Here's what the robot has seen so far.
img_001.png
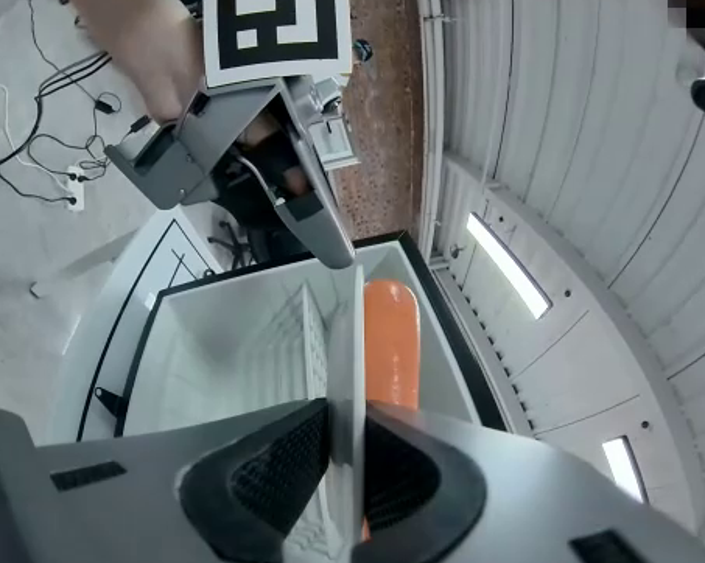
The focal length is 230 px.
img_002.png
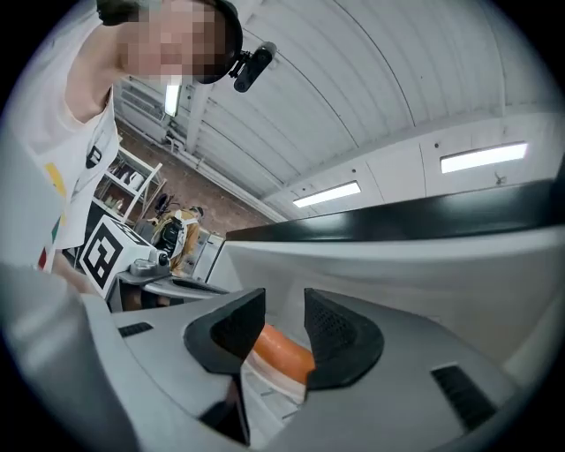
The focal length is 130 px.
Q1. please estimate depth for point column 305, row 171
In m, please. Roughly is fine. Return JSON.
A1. {"value_m": 2.1}

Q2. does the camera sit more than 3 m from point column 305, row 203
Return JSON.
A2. {"value": false}

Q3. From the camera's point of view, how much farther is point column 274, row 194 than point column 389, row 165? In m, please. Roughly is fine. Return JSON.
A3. {"value_m": 1.3}

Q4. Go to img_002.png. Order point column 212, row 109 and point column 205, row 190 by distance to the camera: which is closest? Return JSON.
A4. {"value": "point column 212, row 109"}

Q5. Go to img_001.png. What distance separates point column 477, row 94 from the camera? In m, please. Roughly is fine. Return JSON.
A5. {"value_m": 1.9}

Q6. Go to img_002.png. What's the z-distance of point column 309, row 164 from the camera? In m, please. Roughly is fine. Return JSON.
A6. {"value_m": 2.0}

